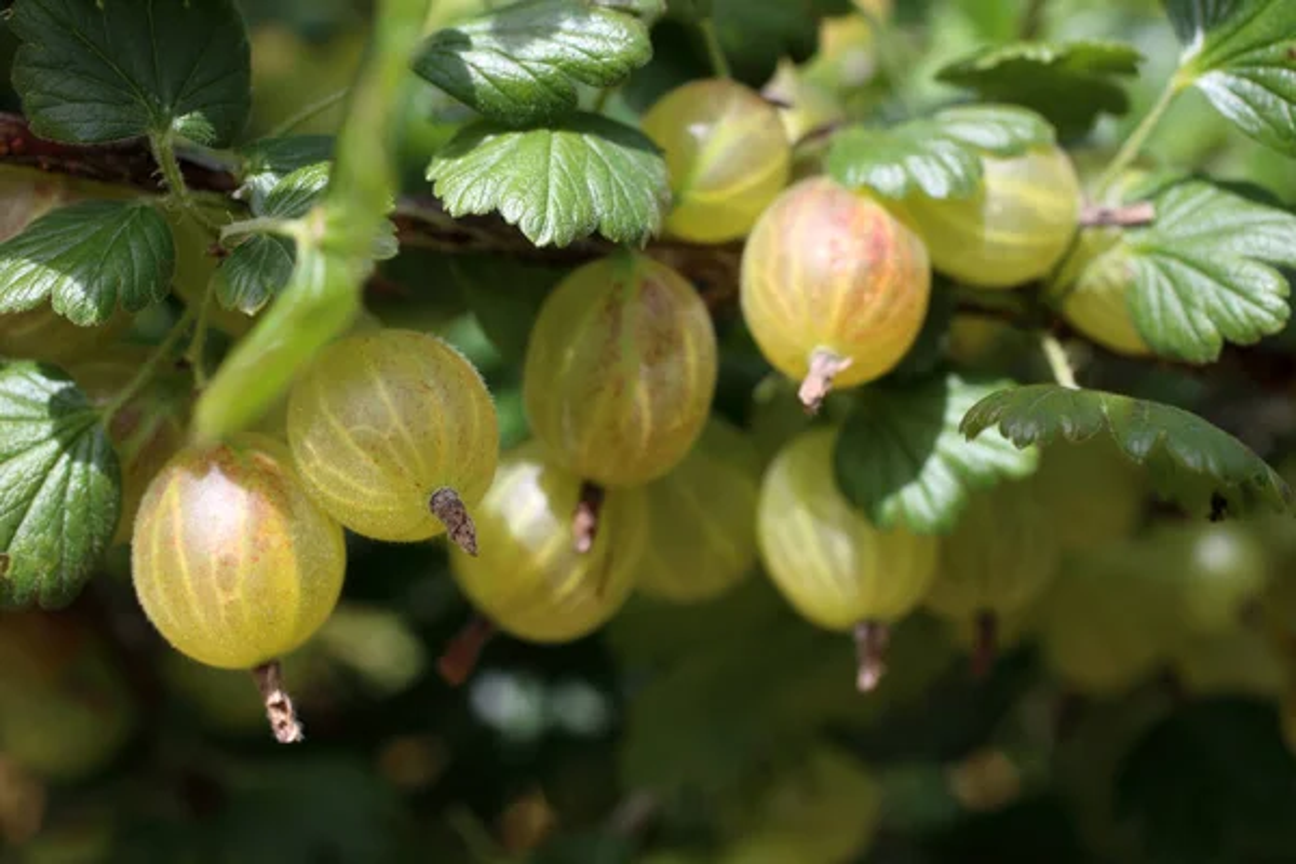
### Who's farther from the camera here, the ripening gooseberry near (834, 547) or the green foliage near (558, 180)?
ripening gooseberry

### Quick question, how long is the ripening gooseberry near (834, 547) (cm)? Just the number.
2.1

### Report the longest visible dimension of the green leaf near (1143, 437). Use cm. Just the number.
2.9

### What's the end-to-end length of the green foliage near (558, 180) (cm)? Just the number.
2.2

### What's the camera depth reading for the brown calyx tip near (277, 705) (cm)? Just the number.
19.7

